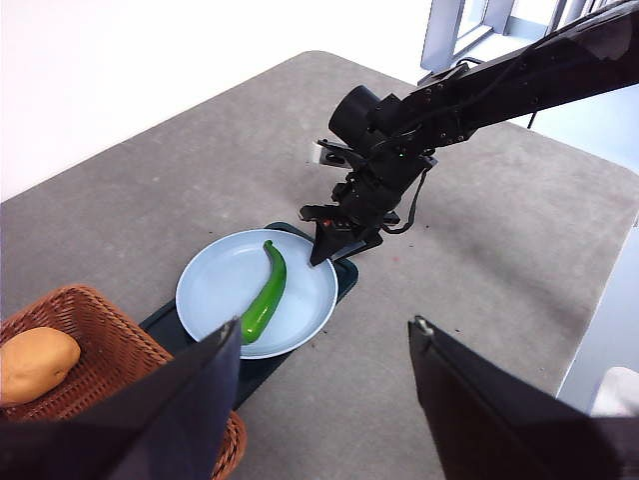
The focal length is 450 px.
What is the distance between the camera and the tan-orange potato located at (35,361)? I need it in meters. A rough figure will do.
Approximately 0.45 m.
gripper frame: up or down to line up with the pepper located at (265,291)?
Down.
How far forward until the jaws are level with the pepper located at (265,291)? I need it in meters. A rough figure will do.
Approximately 0.40 m.
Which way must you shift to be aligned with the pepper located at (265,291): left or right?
Left.
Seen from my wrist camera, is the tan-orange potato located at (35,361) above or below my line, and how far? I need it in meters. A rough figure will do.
0.20 m down.
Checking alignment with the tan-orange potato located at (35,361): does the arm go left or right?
Left.
